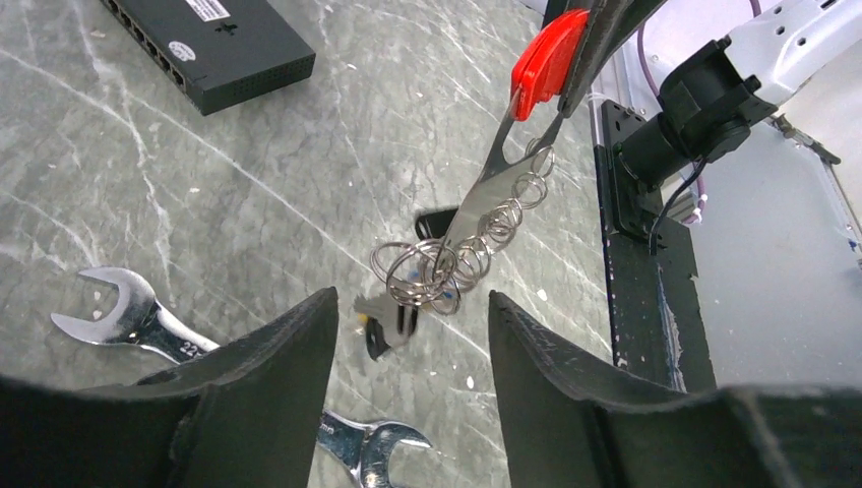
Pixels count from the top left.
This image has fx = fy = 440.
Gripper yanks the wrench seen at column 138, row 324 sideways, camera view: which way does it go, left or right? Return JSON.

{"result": "right"}

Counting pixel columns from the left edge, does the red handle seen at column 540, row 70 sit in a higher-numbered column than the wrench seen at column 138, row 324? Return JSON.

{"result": "yes"}

